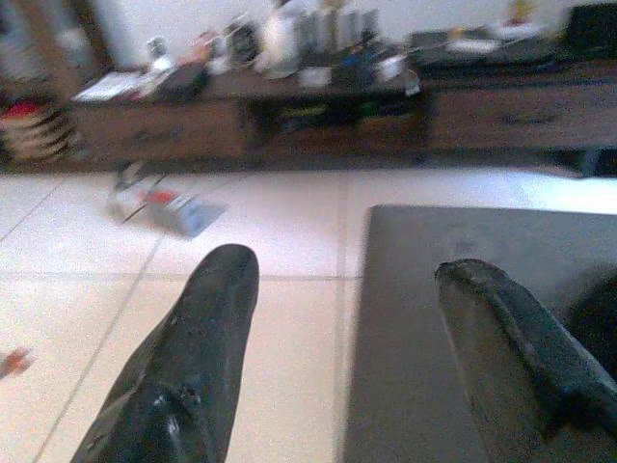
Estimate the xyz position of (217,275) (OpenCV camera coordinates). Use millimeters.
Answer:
(-19, 10, 83)

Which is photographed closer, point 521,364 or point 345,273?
point 521,364

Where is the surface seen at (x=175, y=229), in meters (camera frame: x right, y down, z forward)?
(-0.418, -0.006, 1.237)

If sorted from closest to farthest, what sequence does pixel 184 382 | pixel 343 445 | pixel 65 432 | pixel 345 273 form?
pixel 184 382
pixel 343 445
pixel 65 432
pixel 345 273

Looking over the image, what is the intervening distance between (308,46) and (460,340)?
1.227 meters

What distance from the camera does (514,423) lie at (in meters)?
0.067

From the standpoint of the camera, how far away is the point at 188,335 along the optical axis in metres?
0.064

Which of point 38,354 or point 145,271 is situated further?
point 145,271

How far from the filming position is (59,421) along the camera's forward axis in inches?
32.68

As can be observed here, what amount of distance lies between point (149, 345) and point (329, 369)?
0.849m

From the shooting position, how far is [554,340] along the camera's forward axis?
64 millimetres

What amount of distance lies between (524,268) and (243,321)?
1.736ft

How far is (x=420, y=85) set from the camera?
3.585 ft

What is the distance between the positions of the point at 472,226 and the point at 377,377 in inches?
11.62

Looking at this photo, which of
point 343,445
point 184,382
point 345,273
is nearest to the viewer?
point 184,382

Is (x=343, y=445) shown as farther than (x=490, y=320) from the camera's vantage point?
Yes

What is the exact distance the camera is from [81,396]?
2.838ft

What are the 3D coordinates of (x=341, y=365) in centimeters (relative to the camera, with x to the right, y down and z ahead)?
(7.7, 30.0, 86.5)

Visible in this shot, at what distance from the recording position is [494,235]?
57.3 centimetres

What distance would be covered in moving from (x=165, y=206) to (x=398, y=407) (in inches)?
38.56

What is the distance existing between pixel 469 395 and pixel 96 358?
104.3 cm

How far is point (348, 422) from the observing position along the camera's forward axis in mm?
414

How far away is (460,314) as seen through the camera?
8.9 centimetres
